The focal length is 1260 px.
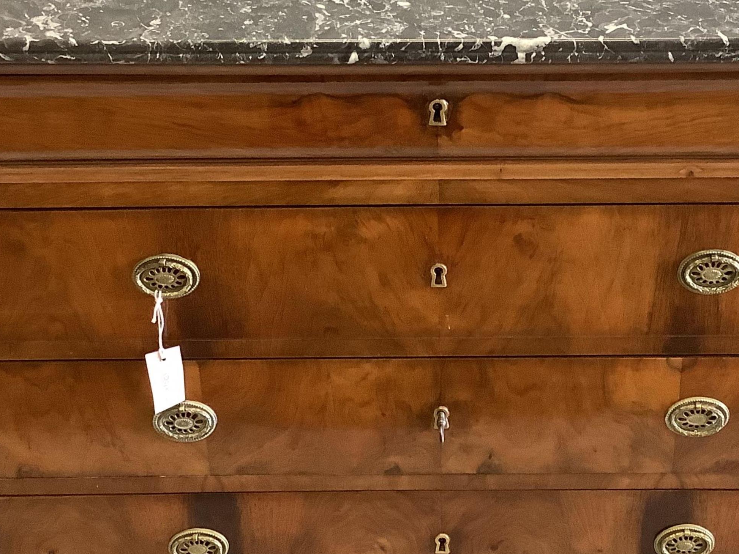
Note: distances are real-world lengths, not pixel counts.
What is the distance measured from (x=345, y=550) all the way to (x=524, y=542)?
22 cm

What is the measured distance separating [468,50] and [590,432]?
526mm

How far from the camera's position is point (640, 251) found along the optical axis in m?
1.32

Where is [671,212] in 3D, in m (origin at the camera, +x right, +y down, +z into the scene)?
(0.32, -0.07, 1.29)

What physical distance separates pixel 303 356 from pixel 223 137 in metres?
0.29

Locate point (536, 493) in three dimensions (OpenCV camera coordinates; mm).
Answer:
(199, 258, 1504)

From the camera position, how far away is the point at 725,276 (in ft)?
4.31

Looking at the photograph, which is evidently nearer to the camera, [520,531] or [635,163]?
[635,163]

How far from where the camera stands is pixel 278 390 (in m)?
1.44

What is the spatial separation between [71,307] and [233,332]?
18 centimetres

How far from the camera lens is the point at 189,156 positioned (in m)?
1.27

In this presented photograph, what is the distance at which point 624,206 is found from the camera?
129 centimetres

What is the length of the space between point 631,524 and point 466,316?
1.18 ft

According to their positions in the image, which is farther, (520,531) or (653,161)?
(520,531)

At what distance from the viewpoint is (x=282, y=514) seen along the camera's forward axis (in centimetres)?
154

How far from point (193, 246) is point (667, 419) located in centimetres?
57

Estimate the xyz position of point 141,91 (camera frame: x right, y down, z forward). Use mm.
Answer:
(-219, -180, 1222)

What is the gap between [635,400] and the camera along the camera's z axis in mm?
1423

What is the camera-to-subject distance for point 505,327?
138 centimetres

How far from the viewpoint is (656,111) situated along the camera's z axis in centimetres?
121

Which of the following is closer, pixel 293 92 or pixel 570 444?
pixel 293 92
